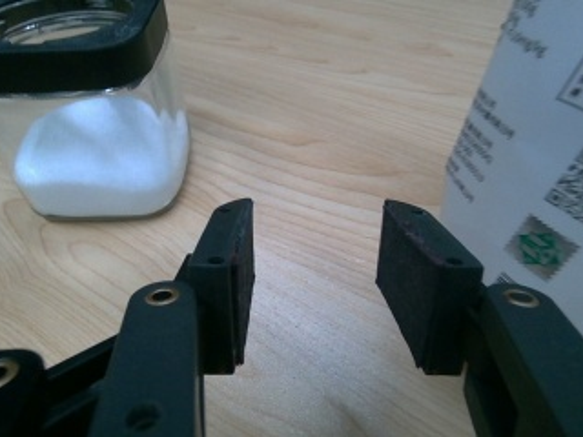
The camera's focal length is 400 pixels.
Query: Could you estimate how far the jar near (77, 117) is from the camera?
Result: The camera is 15.6cm from the jar near (77, 117).
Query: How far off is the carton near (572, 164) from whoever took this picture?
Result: Roughly 8.7cm from the viewpoint.
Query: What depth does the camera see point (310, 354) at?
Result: Maybe 13.8cm.
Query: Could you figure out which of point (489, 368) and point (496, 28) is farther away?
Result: I'd go with point (496, 28).
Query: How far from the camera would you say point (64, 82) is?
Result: 13.1cm from the camera.
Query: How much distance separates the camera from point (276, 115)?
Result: About 24.9cm from the camera.
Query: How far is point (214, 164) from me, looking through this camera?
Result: Roughly 21.4cm from the viewpoint.
